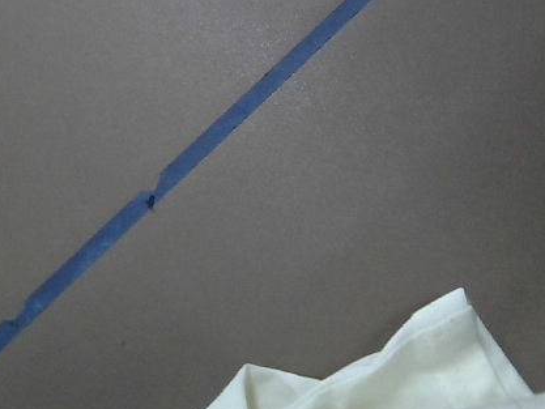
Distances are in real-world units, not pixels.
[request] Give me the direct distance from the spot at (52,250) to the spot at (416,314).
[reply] The distance from the spot at (52,250) to the spot at (416,314) is 15.8 centimeters.
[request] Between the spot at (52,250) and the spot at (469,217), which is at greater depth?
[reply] Comparing how far the spot at (52,250) and the spot at (469,217) are from the camera, the farther is the spot at (52,250).
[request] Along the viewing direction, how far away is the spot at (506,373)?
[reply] The depth of the spot at (506,373) is 21.0 centimeters.
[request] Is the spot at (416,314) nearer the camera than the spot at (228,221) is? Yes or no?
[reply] yes
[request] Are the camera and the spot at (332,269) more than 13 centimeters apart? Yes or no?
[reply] yes
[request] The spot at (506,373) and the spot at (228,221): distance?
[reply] The spot at (228,221) lies at a distance from the spot at (506,373) of about 12.1 centimeters.
